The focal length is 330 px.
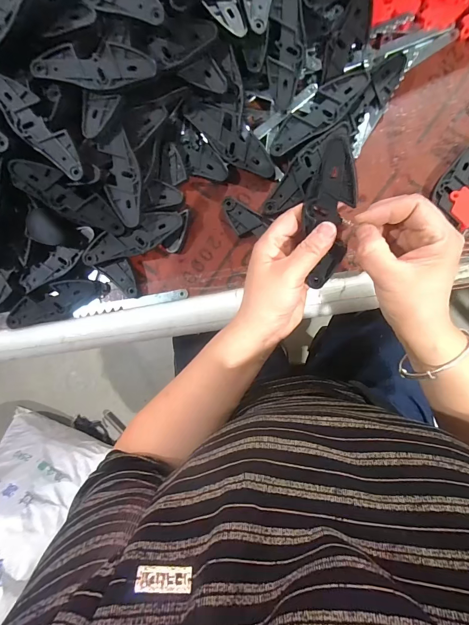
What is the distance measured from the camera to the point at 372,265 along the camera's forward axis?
25.2 cm

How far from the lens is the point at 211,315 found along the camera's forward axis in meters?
0.402

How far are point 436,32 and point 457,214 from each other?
20.8 centimetres

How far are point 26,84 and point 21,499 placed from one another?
98.3cm

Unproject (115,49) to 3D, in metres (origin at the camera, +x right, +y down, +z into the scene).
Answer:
(-0.115, -0.255, 0.316)

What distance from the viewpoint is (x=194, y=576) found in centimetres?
16.8

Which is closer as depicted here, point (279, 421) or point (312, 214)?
point (279, 421)

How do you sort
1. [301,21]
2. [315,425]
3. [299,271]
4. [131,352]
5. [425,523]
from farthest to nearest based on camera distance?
[131,352] > [301,21] > [299,271] > [315,425] > [425,523]

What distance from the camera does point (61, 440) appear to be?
3.344 feet

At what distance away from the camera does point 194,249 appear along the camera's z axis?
1.334ft

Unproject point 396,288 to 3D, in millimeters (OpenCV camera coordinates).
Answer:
(125, -18, 253)

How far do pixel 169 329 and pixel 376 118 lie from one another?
0.346 m

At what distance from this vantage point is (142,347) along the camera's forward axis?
3.768 feet

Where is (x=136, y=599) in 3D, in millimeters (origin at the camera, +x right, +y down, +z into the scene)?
(-47, 138, 157)

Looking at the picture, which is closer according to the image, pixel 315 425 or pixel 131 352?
pixel 315 425

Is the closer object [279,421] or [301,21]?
[279,421]

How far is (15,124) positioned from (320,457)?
0.422 meters

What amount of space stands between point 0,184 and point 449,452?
0.480 m

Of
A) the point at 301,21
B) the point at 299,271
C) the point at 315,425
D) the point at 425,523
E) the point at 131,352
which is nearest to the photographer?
the point at 425,523

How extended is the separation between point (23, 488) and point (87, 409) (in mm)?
311

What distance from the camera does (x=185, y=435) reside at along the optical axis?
309 millimetres

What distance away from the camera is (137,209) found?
364 millimetres

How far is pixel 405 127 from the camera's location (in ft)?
1.240
